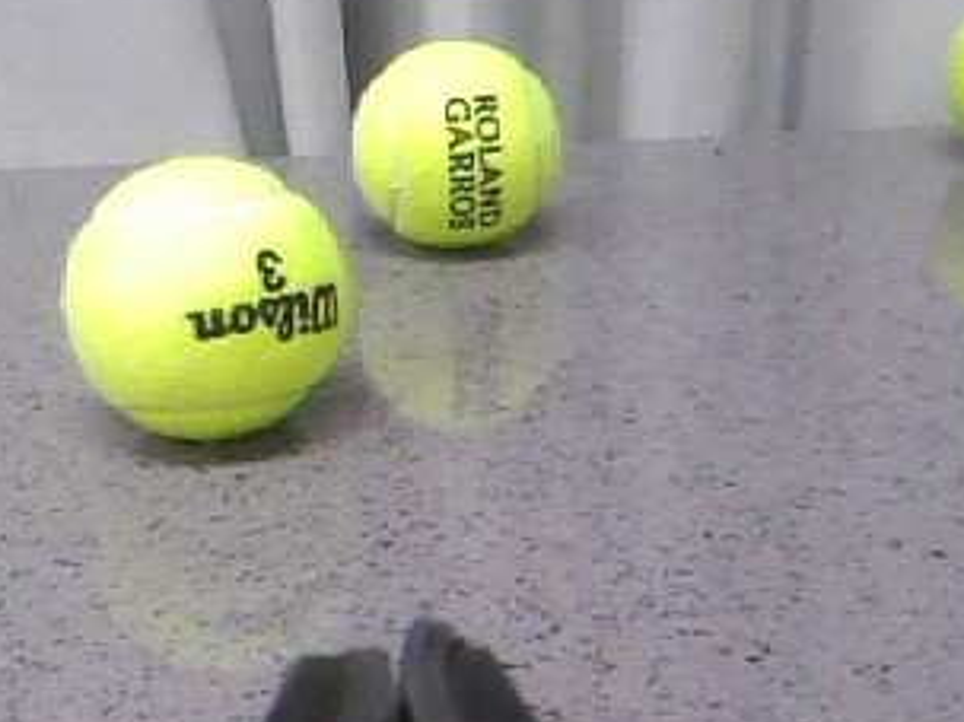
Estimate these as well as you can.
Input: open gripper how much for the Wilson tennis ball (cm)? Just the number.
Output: 6.8
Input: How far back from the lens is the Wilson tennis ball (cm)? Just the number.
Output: 34.6
